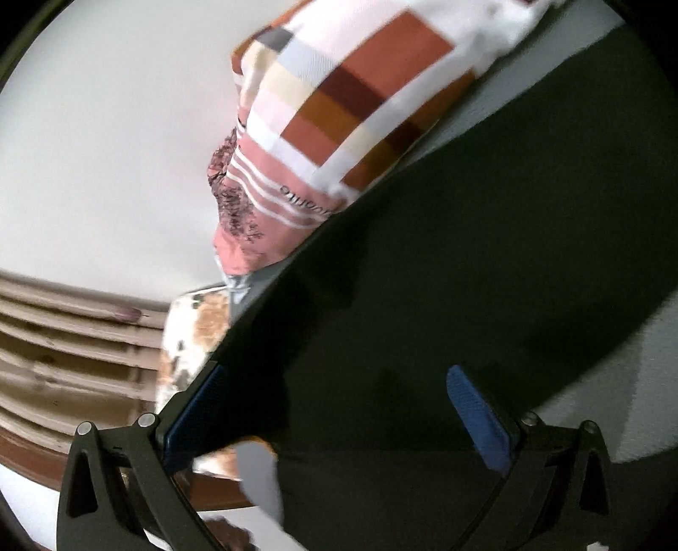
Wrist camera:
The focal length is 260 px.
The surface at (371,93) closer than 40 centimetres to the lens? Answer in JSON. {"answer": true}
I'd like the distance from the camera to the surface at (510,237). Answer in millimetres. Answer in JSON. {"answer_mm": 147}
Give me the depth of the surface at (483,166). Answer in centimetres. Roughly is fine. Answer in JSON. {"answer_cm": 16}
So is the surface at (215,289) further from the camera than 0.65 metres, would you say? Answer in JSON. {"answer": true}
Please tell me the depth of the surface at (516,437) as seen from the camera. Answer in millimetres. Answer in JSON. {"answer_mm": 56}
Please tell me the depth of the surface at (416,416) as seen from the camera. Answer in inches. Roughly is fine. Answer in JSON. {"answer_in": 7}
